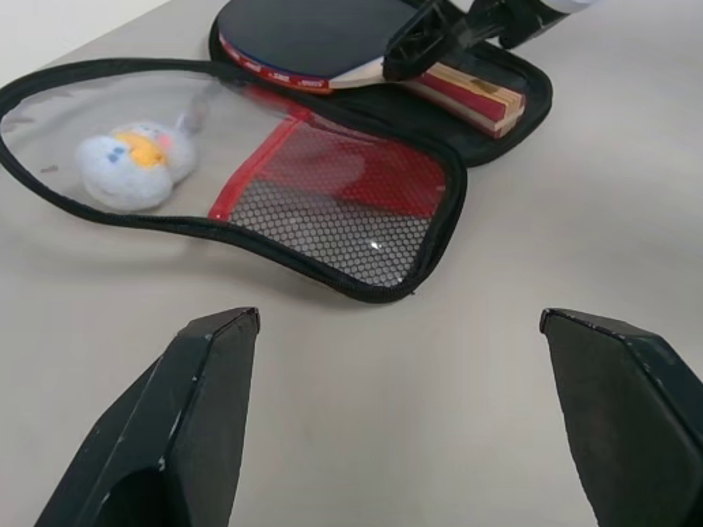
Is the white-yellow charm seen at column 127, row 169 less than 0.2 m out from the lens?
nope
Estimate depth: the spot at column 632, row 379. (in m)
About 0.071 m from the camera.
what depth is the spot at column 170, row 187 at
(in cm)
I'd say 28.5 cm.
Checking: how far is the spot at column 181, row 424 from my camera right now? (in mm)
63 mm.
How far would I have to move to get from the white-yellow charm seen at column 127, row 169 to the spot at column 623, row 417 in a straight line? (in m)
Roughly 0.251 m.
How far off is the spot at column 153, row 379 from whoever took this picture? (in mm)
That's 69 mm.
